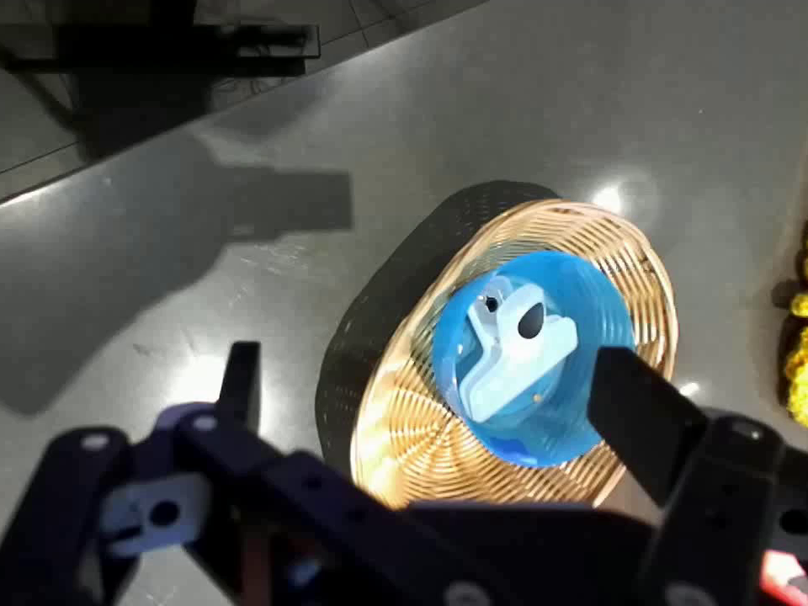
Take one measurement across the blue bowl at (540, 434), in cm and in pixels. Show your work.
Actual size: about 12.1 cm
Edges: (492, 453), (564, 253)
Size in pixels = sqrt((564 - 492)^2 + (453 - 253)^2) = 213 px
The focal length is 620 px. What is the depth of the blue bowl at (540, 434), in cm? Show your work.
Distance = focal length * actual size / size in pixels = 620 * 12.1 / 213 = 35.2 cm
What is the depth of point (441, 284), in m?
0.32
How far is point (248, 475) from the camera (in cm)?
9.4
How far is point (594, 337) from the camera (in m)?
0.38
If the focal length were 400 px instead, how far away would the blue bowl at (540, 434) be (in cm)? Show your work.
Distance = focal length * actual size / size in pixels = 400 * 12.1 / 213 = 22.7 cm
